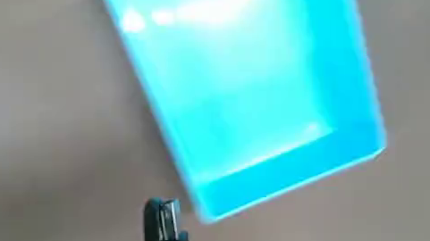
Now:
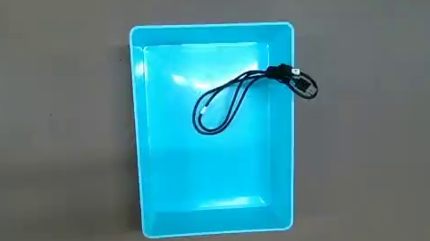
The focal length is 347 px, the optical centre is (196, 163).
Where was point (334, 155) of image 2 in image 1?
[405, 38]
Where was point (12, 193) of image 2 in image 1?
[37, 219]
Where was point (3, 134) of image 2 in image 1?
out of view
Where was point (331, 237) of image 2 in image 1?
[422, 141]
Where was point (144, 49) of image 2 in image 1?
out of view
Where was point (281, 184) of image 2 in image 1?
[352, 98]
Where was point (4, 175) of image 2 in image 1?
[20, 202]
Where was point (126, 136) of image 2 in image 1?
[140, 106]
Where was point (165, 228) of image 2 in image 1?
[229, 202]
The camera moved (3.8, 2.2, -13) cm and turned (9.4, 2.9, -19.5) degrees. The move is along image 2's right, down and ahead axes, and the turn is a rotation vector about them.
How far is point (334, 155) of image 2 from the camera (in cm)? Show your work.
In image 1: (405, 38)
Lens distortion: small
With the camera's turn undone = (405, 38) rotated by (-9.4, -2.9, 19.5) degrees = (395, 169)
Parallax in x = 395 - 334 = 61 px
Pixels from centre = 395 - 196 = 199 px
Depth = (focal length * move right - pixels from centre * move ahead) / parallax = (347 * 3.8 - 199 * (-13)) / 61 = (1318.6 - (-2587)) / 61 = 3905.6 / 61 = 64.0 cm
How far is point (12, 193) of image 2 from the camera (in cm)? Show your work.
In image 1: (37, 219)
Lens distortion: small
With the camera's turn undone = (37, 219) rotated by (-9.4, -2.9, 19.5) degrees = (-9, 217)
Parallax in y = 217 - 193 = 24 px
Pixels from centre = 217 - 163 = 54 px
Depth = (focal length * move down - pixels from centre * move ahead) / parallax = (347 * 2.2 - 54 * (-13)) / 24 = (763.4 - (-702)) / 24 = 1465.4 / 24 = 61.1 cm
